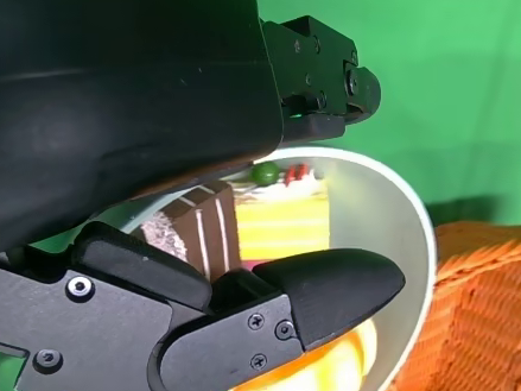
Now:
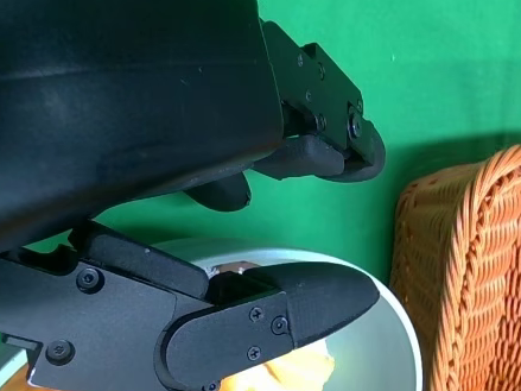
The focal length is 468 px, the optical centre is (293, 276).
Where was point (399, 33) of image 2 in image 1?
[378, 132]
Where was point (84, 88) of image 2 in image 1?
on the gripper
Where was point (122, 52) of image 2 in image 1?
on the gripper
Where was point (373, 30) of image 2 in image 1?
[356, 131]
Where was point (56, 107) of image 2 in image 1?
on the gripper
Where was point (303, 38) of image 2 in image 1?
hidden
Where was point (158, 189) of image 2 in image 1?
on the gripper
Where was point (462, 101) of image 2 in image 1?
[428, 178]
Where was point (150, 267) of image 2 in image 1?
on the gripper
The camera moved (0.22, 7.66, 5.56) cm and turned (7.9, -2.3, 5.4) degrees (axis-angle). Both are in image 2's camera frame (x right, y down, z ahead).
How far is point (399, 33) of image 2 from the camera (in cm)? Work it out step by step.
In image 1: (378, 132)
Lens distortion: small
Corrected for the turn = (378, 132) rotated by (-7.9, 2.3, -5.4) degrees = (384, 191)
Disparity in y = 191 - 33 = 158 px
Pixels from centre = 191 - 276 = -85 px
Depth = (focal length * move down - pixels from centre * move ahead) / disparity = (468 * 7.66 - (-85) * 5.56) / 158 = (3584.88 - (-472.6)) / 158 = 4057.48 / 158 = 25.7 cm
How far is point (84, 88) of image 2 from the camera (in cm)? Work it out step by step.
In image 1: it moves with the camera, so can't triangulate
Depth by eye: about 6.5 cm
